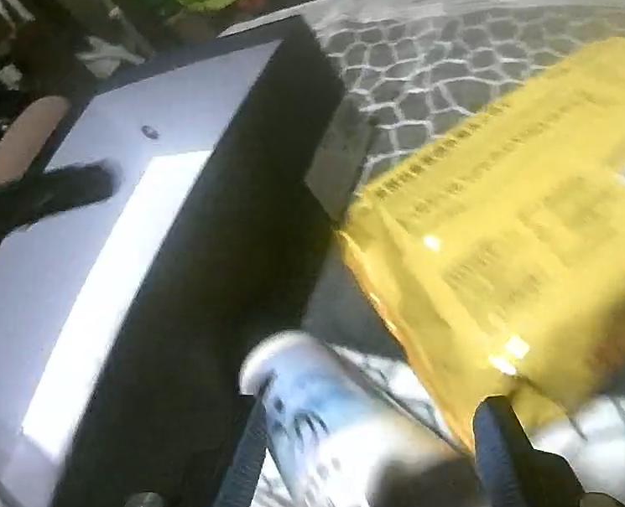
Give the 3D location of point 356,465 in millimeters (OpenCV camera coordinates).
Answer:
(16, 80, 183)

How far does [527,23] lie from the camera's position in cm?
38.1

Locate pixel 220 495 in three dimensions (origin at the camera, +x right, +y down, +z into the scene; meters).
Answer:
(-0.018, 0.045, 0.088)

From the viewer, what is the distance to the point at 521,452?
0.089 m

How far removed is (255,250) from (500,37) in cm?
28.0

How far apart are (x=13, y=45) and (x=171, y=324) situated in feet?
3.200

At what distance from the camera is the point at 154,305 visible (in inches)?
9.13

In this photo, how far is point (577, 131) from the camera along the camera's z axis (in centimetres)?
21.9

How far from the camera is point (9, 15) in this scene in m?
1.035

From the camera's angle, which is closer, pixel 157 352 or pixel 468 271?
pixel 468 271

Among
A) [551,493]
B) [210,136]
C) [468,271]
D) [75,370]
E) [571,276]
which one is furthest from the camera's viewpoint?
[210,136]

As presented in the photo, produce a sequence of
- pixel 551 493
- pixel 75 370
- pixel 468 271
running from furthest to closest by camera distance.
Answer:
pixel 75 370, pixel 468 271, pixel 551 493

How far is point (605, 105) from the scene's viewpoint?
220 mm

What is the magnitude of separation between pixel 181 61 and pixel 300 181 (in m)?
0.168

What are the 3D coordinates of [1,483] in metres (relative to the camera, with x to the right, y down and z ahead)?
(-0.174, 0.121, 0.224)

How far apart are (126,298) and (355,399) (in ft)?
0.956

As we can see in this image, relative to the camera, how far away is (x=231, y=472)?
96 millimetres

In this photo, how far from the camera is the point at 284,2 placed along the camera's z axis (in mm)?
1229

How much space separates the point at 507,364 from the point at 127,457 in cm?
17.5

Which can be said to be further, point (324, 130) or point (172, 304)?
point (324, 130)

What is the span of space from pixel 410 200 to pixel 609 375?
131 millimetres

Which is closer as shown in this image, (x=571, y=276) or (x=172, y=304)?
(x=571, y=276)

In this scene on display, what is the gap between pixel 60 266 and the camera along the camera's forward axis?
46.7 cm
